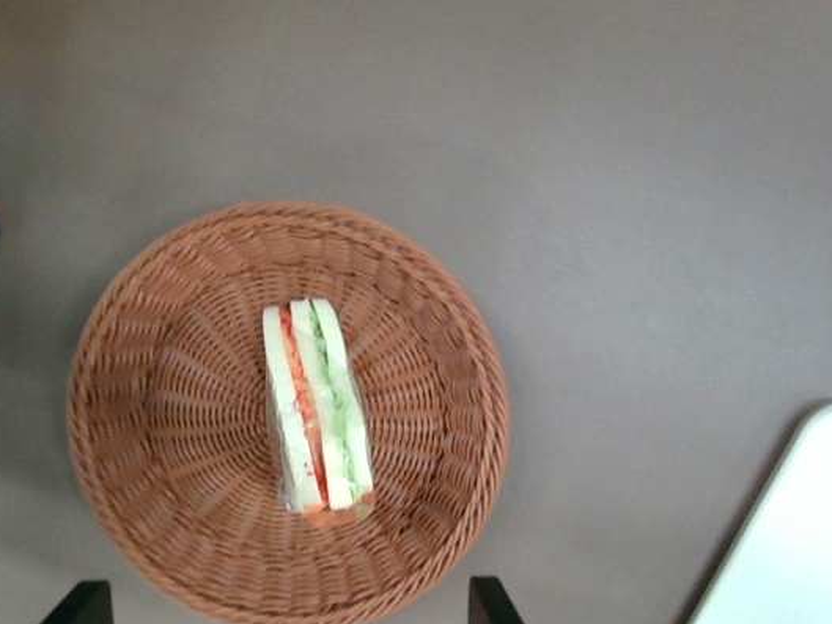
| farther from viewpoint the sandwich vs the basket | The basket. |
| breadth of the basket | 11.3 in. |
